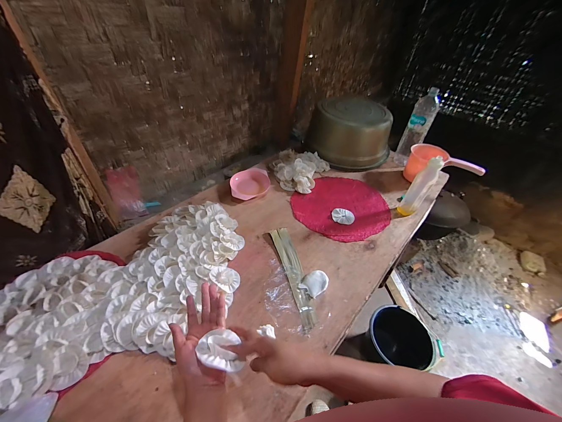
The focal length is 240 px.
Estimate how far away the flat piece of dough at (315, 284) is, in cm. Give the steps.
Opposite edges: (324, 272), (306, 294)
Real span: about 7.4 cm
Span in pixels = sqrt((324 - 306)^2 + (294 - 272)^2) = 28 px
Distance from the camera = focal length * real span / span in pixels = 240 * 7.4 / 28 = 63.4 cm
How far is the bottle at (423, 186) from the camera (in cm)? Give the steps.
Opposite edges: (441, 156), (401, 215)
Real span: about 23.7 cm
Span in pixels = sqrt((441 - 401)^2 + (215 - 156)^2) = 71 px
Distance from the camera = focal length * real span / span in pixels = 240 * 23.7 / 71 = 80.1 cm
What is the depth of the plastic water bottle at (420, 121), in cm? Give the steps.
Opposite edges: (436, 87), (398, 163)
Real span: about 35.5 cm
Span in pixels = sqrt((436 - 398)^2 + (163 - 87)^2) = 85 px
Distance from the camera = focal length * real span / span in pixels = 240 * 35.5 / 85 = 100.2 cm
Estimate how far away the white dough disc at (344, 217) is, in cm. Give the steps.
Opposite edges: (331, 213), (354, 220)
Real span: about 8.7 cm
Span in pixels = sqrt((354 - 331)^2 + (220 - 213)^2) = 24 px
Distance from the camera = focal length * real span / span in pixels = 240 * 8.7 / 24 = 87.0 cm
